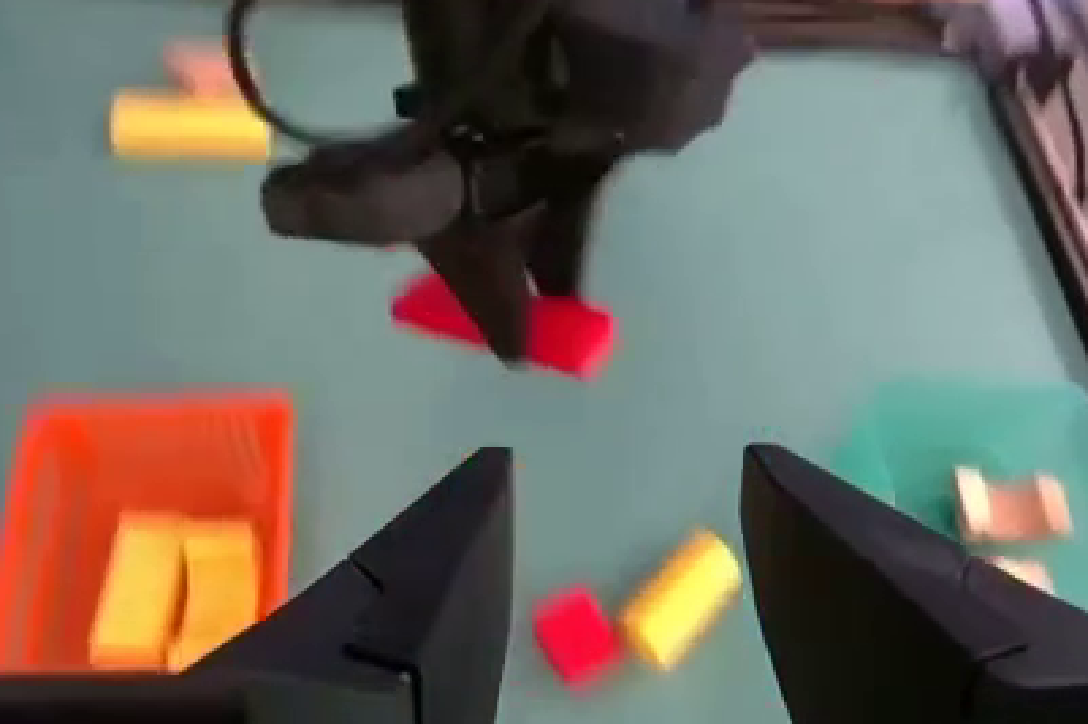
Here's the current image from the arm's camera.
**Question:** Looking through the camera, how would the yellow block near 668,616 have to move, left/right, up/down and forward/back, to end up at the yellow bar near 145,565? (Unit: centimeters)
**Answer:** 23.2 cm to the left; 2.8 cm up; 1.8 cm back

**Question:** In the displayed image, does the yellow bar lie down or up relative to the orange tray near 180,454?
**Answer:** down

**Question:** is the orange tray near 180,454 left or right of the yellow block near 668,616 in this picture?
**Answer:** left

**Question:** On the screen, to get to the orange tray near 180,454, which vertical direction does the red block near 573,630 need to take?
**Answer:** up

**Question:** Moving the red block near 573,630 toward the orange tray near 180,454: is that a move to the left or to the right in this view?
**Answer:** left

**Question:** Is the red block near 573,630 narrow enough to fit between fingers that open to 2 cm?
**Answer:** no

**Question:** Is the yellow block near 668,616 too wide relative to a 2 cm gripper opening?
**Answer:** yes

